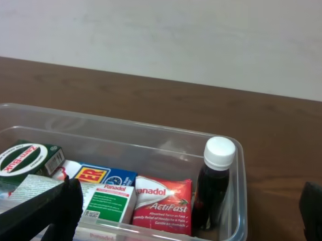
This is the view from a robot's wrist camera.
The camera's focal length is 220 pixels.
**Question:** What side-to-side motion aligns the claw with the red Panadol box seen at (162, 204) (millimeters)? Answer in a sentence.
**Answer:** Relative to the jaws, the side-to-side position of the red Panadol box seen at (162, 204) is 31 millimeters left.

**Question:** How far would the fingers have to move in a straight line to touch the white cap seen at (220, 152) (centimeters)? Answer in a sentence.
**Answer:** The white cap seen at (220, 152) is located 11.2 centimeters from the end effector's fingertips.

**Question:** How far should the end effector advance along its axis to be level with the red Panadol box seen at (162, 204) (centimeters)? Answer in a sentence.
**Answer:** To be level with the red Panadol box seen at (162, 204), the gripper must still advance 10.4 centimeters.

